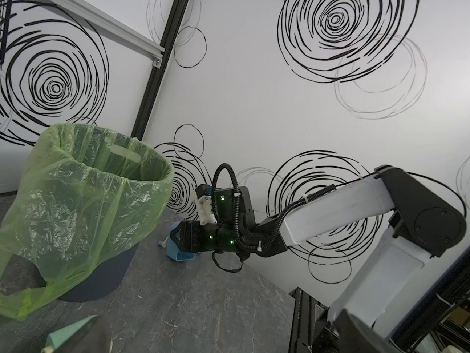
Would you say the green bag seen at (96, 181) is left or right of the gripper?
left
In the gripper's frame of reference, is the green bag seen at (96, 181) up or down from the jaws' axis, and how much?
2.0 in down
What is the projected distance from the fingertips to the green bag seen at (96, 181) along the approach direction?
8.9 in
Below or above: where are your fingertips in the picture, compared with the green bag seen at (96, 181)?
below
